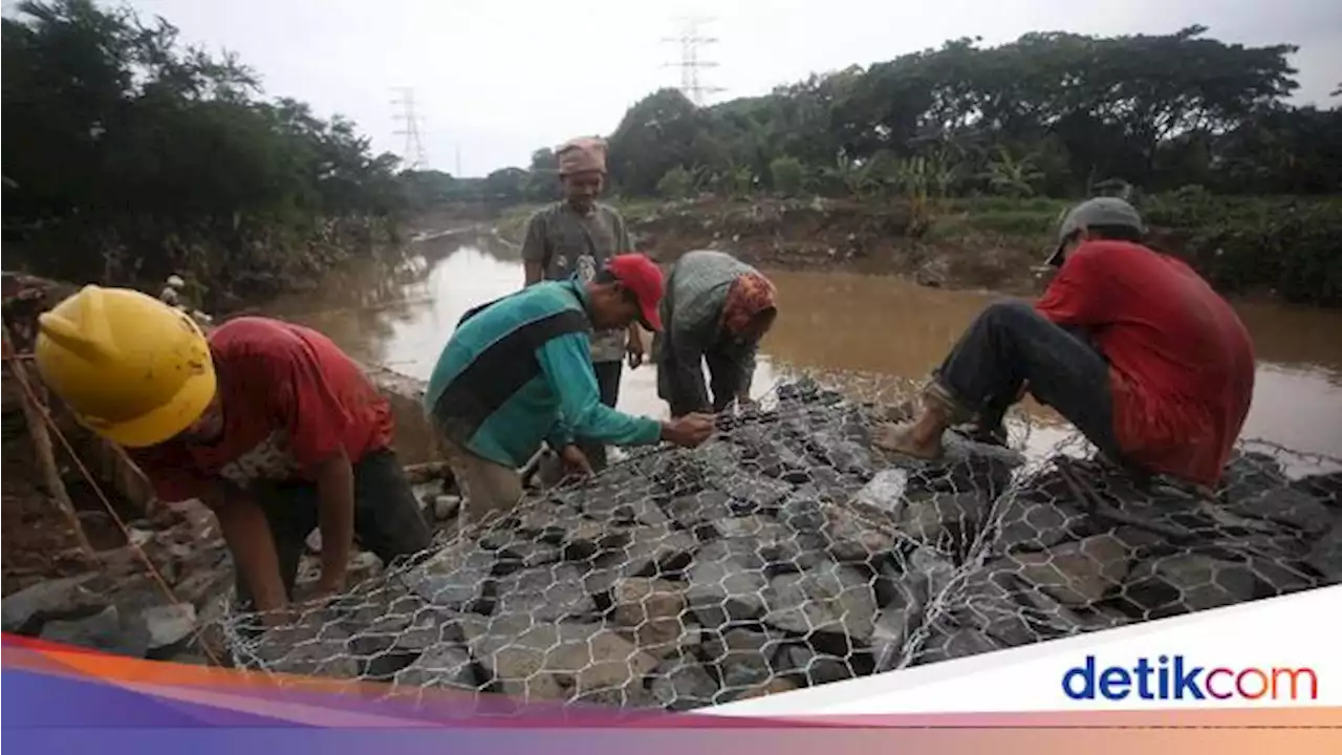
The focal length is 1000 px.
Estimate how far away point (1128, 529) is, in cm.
168.4
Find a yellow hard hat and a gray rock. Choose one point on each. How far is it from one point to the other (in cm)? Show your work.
Yellow hard hat: at (126, 364), depth ≈ 133.5 cm
Gray rock: at (560, 660), depth ≈ 157.1 cm
Gap across the image ≈ 71.9 cm
Depth gap = 157.1 − 133.5 = 23.6 cm
Distance = √(gap across the image² + depth gap²) = √(71.9² + 23.6²) = 75.7 cm
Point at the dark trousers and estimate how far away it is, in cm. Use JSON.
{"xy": [372, 517], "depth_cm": 211.4}
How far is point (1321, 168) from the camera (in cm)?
138.6
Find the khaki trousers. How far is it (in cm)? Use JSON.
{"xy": [482, 483], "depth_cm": 242.7}
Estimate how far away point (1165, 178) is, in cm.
150.1
